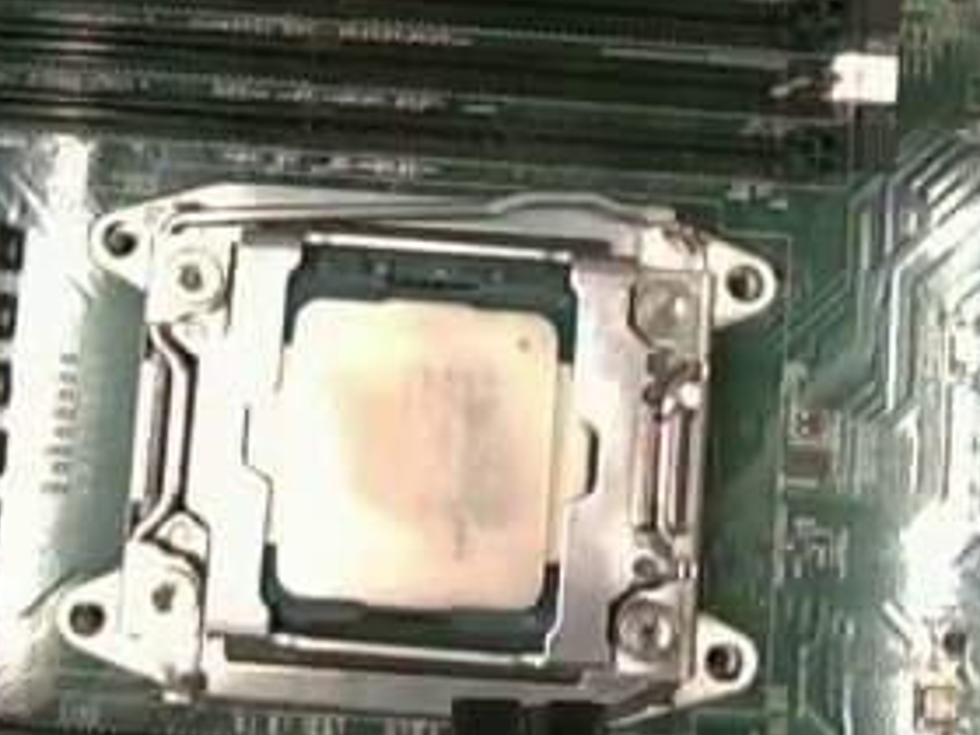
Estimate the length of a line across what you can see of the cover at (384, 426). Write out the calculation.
Physical size ≈ 7.5 cm
Endpoints: (371, 709), (395, 199)
Apparent size = sqrt((395 - 371)^2 + (709 - 199)^2) = 511 px
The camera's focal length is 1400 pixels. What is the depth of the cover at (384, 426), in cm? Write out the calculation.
Depth = focal length * physical size / apparent size = 1400 * 7.5 / 511 = 20.5 cm
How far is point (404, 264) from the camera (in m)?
0.209
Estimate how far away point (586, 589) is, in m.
0.198
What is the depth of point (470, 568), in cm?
19.8
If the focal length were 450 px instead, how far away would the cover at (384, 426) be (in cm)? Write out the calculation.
Depth = focal length * physical size / apparent size = 450 * 7.5 / 511 = 6.6 cm
